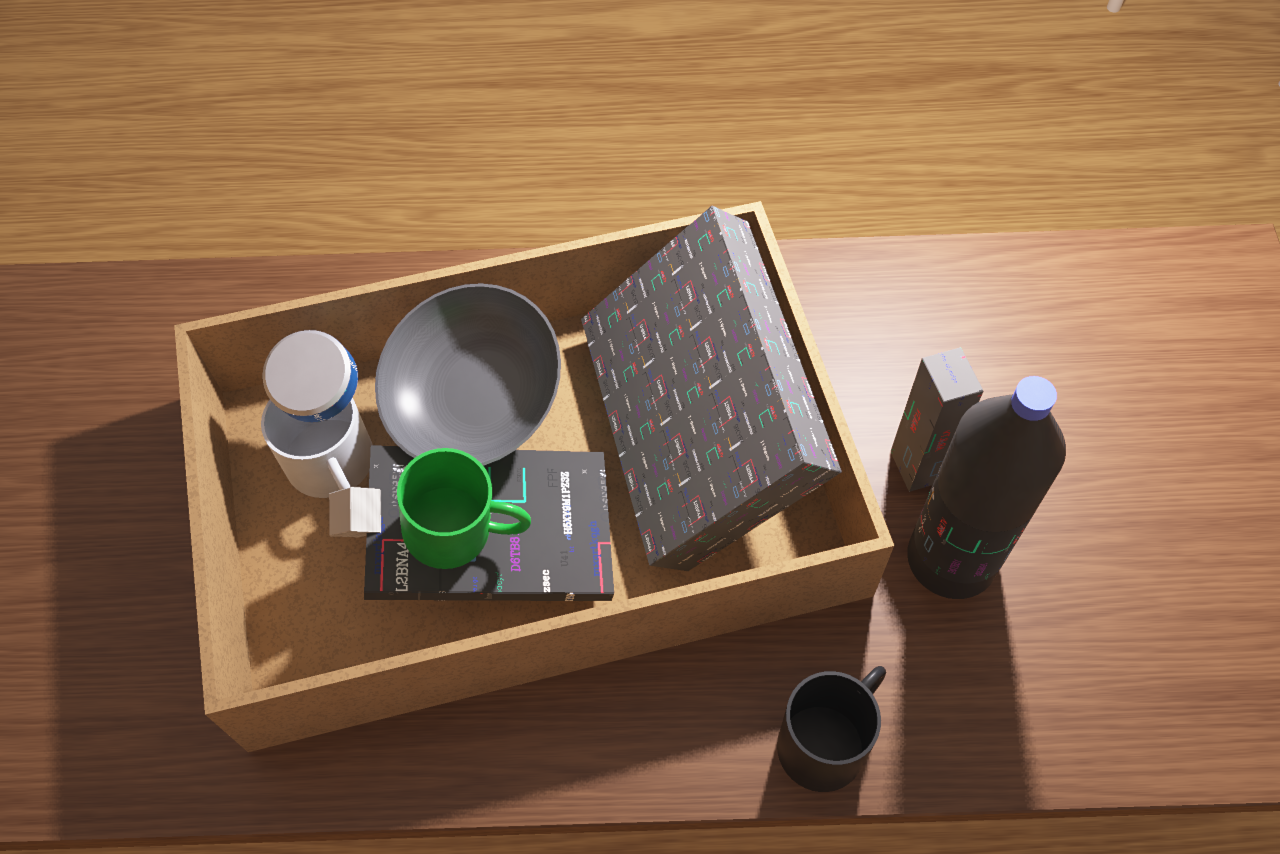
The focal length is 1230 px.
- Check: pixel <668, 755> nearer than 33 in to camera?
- No.
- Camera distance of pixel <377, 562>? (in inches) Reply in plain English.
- Pixel <377, 562> lies at roughly 43.7 in from the camera.
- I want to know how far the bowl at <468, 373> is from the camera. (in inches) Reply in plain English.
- Relative to the camera, the bowl at <468, 373> sits at a depth of 48.1 in.
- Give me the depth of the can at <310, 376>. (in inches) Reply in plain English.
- The z-distance from the camera to the can at <310, 376> is 46.0 in.
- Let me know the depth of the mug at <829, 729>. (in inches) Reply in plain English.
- From the viewpoint of this photo, the mug at <829, 729> is 43.9 in away.
